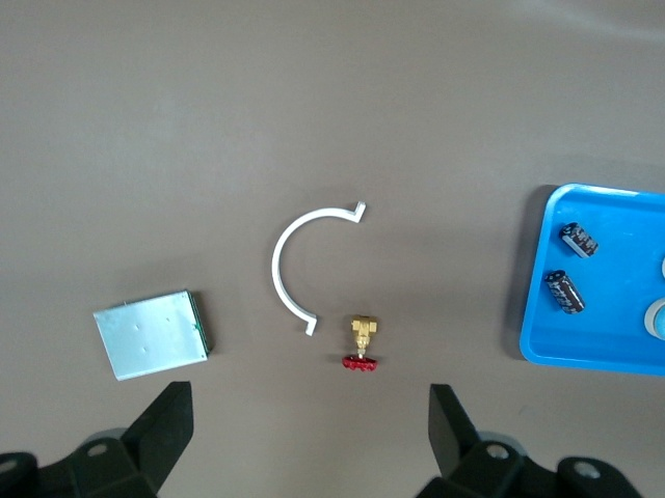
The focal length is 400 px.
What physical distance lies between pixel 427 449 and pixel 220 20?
689 millimetres

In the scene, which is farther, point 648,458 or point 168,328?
point 648,458

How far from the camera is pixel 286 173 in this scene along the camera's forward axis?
555 mm

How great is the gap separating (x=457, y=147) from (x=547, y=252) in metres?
0.204

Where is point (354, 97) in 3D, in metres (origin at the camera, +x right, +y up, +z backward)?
(0.026, 0.212, -0.544)

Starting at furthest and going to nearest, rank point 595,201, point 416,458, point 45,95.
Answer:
point 416,458
point 595,201
point 45,95

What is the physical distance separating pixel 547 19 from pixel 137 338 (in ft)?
2.308

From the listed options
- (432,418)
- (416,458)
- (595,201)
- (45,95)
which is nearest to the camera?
(432,418)

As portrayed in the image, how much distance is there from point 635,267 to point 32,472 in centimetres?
72.4

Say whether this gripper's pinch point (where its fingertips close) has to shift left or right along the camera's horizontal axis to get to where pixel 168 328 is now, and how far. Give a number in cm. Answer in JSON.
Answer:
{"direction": "left", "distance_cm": 21.5}

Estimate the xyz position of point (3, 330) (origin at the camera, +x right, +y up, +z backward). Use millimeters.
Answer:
(-473, -110, -568)

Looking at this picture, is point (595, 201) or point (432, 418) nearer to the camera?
point (432, 418)

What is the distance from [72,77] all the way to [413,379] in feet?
2.072

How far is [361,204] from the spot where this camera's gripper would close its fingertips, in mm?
402

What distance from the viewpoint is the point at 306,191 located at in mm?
560

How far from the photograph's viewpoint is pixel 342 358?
0.597 m

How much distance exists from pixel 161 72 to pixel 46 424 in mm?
538

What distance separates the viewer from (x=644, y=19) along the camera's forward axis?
0.547 metres

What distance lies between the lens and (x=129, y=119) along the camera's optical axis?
534 mm

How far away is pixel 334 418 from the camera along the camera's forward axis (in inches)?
24.14

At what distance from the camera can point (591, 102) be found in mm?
560

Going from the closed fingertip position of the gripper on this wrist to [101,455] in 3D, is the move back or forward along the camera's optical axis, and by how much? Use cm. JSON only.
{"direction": "back", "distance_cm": 6.3}

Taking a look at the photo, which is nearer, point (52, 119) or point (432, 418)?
point (432, 418)

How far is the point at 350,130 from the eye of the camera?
550 millimetres

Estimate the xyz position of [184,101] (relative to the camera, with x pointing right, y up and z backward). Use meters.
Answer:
(-0.202, 0.203, -0.534)

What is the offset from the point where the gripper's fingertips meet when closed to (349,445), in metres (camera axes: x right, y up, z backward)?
(0.032, -0.236, -0.457)

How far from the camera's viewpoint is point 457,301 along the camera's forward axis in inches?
23.39
